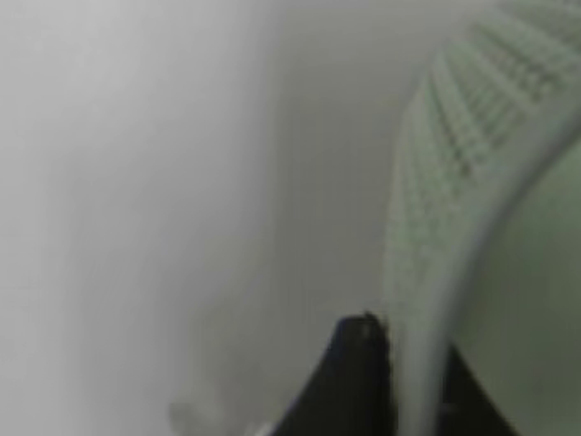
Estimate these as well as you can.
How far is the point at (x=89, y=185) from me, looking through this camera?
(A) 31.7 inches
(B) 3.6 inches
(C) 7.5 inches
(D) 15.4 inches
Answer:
C
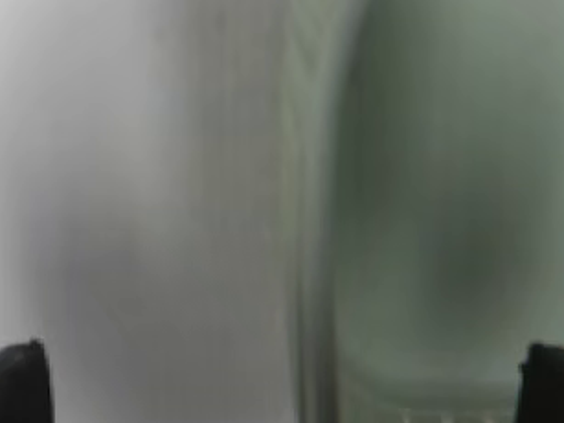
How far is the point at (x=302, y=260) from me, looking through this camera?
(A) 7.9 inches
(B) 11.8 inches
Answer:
A
